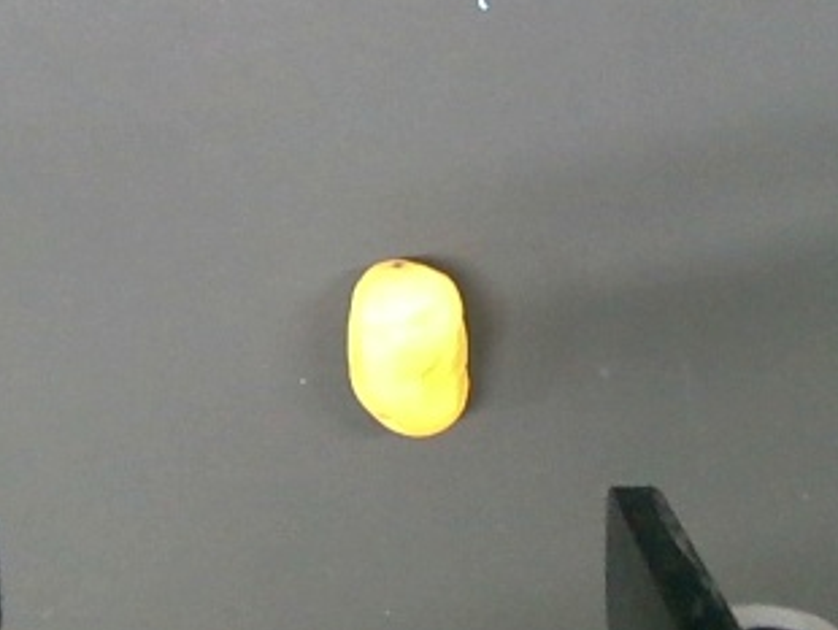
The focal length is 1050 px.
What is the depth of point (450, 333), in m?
0.515
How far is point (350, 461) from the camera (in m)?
0.576
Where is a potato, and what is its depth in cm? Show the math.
Location: (409, 347)
Edge pixels: (409, 260), (409, 436)
Size in pixels = 436 - 260 = 176 px
Physical size ≈ 9.2 cm
Distance = focal length × physical size / size in pixels = 1050 × 9.2 / 176 = 54.9 cm
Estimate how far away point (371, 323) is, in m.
0.516
